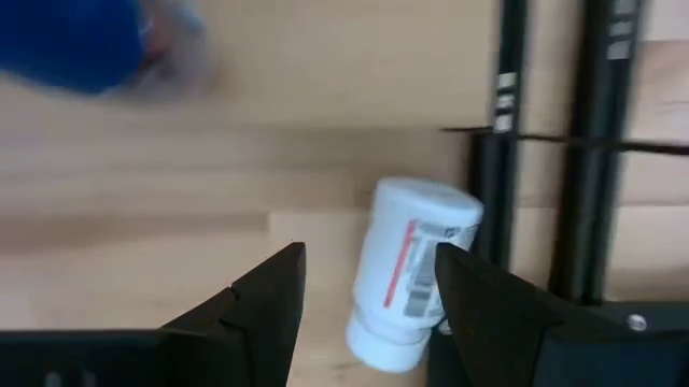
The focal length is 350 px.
The distance separating the white bottle at x=426, y=214 from the fingertips is 1.9 inches.
